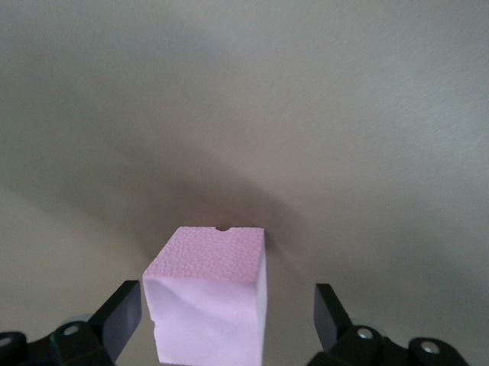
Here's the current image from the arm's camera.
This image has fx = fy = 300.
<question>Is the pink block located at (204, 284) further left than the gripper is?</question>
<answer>Yes.</answer>
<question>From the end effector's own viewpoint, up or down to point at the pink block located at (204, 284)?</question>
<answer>up</answer>
